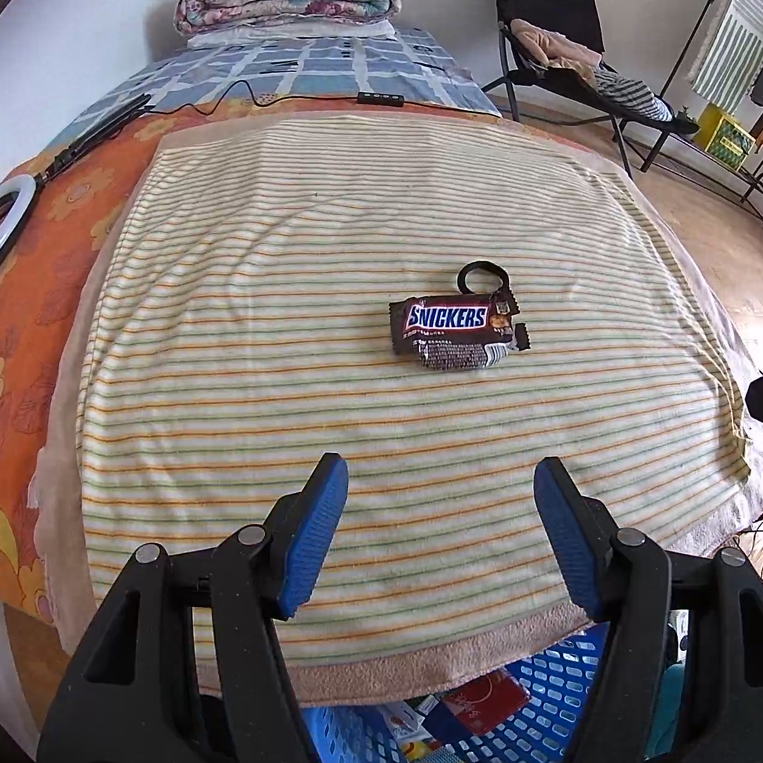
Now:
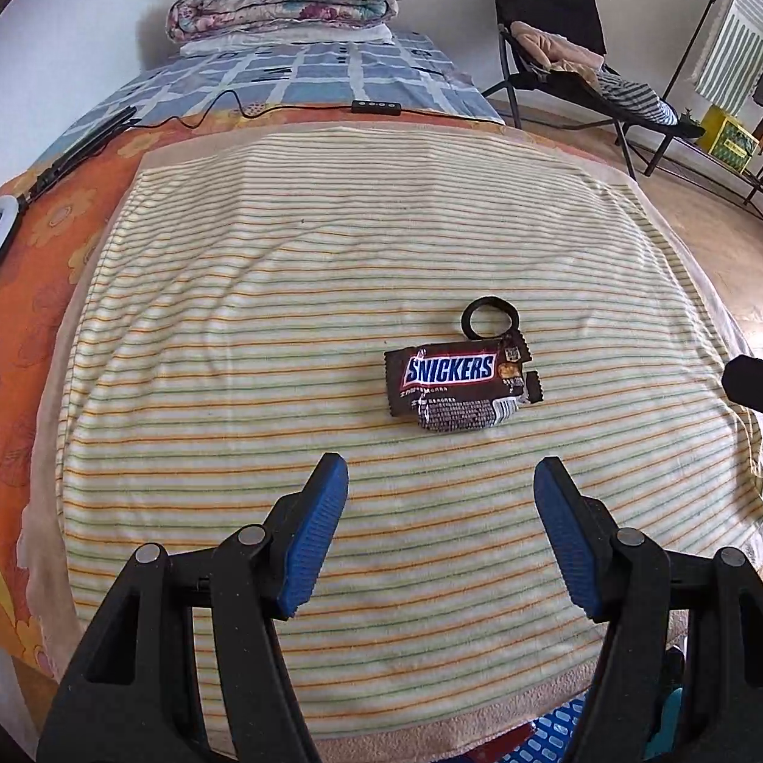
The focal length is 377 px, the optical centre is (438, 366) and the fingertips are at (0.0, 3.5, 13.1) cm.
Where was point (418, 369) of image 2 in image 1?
[418, 316]
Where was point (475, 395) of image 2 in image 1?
[469, 339]
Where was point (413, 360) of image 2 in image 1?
[414, 307]
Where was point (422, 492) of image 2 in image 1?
[422, 421]
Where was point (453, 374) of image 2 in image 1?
[449, 321]
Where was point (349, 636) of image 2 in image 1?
[351, 554]
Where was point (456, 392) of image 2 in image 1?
[452, 336]
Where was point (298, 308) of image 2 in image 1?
[313, 266]
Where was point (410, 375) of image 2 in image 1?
[412, 320]
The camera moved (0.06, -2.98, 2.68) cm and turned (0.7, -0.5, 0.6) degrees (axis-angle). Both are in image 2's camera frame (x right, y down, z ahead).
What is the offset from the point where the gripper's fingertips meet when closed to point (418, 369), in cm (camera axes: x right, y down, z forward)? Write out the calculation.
Match in image 1: (418, 316)
Lens distortion: small
Corrected for the turn = (418, 316) rotated by (-0.7, 0.5, -0.6) degrees = (421, 321)
Shift in y = 321 − 369 = -48 px
Pixels from centre = 321 − 366 = -45 px
Depth = (focal length × move down − pixels from centre × move ahead) ÷ shift = (377 × (-2.98) − (-45) × 2.68) ÷ (-48) = (-1123.46 − (-120.6)) ÷ (-48) = -1002.86 ÷ (-48) = 20.9 cm
Right of the camera = (x − centre x) × depth ÷ focal length = (418 − 438) × 20.9 ÷ 377 = -1.1 cm
Down from the camera = (y − centre y) × depth ÷ focal length = (369 − 366) × 20.9 ÷ 377 = 0.2 cm
From the fingertips = (right, down, depth) − fingertips = (-1.1, 0.2, 20.9) − (0.0, 3.5, 13.1) = (-1.1, -3.3, 7.8) cm
Would closing now pinch that exact spot? no
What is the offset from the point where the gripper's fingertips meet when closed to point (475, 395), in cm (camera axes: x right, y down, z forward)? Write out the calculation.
Match in image 1: (469, 339)
Lens distortion: small
Corrected for the turn = (469, 339) rotated by (-0.7, 0.5, -0.6) degrees = (472, 343)
Shift in y = 343 − 395 = -52 px
Pixels from centre = 343 − 366 = -23 px
Depth = (focal length × move down − pixels from centre × move ahead) ÷ shift = (377 × (-2.98) − (-23) × 2.68) ÷ (-52) = (-1123.46 − (-61.64)) ÷ (-52) = -1061.82 ÷ (-52) = 20.4 cm
Right of the camera = (x − centre x) × depth ÷ focal length = (475 − 438) × 20.4 ÷ 377 = 2.0 cm
Down from the camera = (y − centre y) × depth ÷ focal length = (395 − 366) × 20.4 ÷ 377 = 1.6 cm
From the fingertips = (right, down, depth) − fingertips = (2.0, 1.6, 20.4) − (0.0, 3.5, 13.1) = (2.0, -1.9, 7.3) cm
Would closing now pinch that exact spot? no
